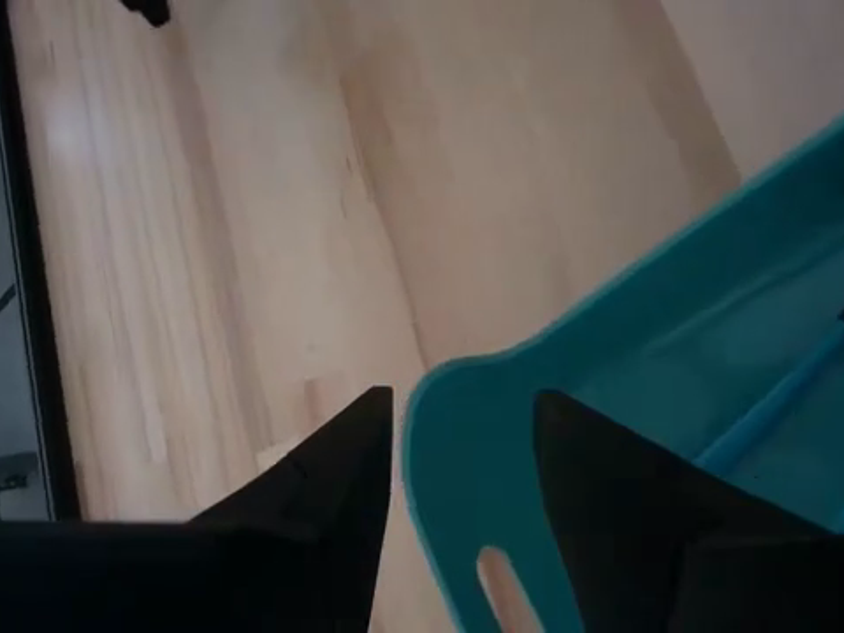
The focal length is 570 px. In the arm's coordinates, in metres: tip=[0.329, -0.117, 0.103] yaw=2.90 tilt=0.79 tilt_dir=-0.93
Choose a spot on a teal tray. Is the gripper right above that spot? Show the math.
Teal tray: at (676, 345)
Going straight down, the gripper lands at: (643, 406)
Error right in the picture ≈ 0.011 m
Error up in the picture ≈ 0.020 m
Picture right, in the arm's axes = (cos(yaw), sin(yaw)) = (cos(2.90), sin(2.90)) = (-0.971, 0.239)
Picture up, in the arm's axes = (-sin(yaw), cos(yaw)) = (-0.239, -0.971)
Move = error right * picture right + error up * picture up = 0.011 * (-0.971, 0.239) + 0.020 * (-0.239, -0.971) = (-0.015, -0.017) m
New position = tip + move = (0.329, -0.117) + (-0.015, -0.017) = (0.314, -0.134) m
Length of the move = sqrt((-0.015)^2 + (-0.017)^2) = 0.023 m
Lined up (within 0.02 m)? 0.023 >= 0.02, so no
